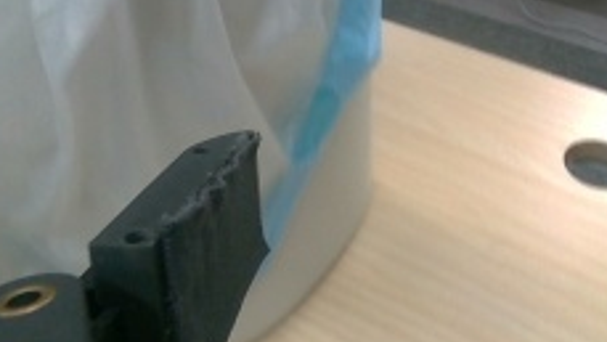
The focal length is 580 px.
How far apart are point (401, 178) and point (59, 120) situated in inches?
10.05

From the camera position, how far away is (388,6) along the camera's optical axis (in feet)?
5.633

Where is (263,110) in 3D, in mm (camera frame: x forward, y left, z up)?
(220, 14, 23)

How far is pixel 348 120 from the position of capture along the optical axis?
292 millimetres

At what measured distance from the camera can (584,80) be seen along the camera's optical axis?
4.520 feet

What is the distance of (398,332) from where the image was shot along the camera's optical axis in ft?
1.041

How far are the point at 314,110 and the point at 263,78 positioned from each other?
0.113 feet

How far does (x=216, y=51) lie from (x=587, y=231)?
269mm

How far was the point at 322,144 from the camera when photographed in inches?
9.82

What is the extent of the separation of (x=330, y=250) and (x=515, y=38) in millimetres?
1401

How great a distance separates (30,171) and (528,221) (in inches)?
11.00

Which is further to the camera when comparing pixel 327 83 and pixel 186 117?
pixel 327 83

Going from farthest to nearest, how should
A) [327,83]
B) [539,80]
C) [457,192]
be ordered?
[539,80], [457,192], [327,83]

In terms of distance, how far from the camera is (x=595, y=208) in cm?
35.4

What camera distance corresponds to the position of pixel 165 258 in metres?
0.070

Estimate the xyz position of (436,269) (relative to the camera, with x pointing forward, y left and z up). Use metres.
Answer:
(0.340, -0.079, -0.058)

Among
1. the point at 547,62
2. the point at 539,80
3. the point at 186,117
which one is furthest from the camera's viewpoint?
the point at 547,62

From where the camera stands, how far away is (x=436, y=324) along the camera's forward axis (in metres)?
0.317

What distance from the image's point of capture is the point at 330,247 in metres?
0.334

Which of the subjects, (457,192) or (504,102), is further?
(504,102)

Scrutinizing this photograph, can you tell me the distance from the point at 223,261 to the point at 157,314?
16 mm

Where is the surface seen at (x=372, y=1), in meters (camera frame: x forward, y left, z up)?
(0.238, -0.029, 0.072)

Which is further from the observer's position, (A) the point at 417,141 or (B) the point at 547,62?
(B) the point at 547,62
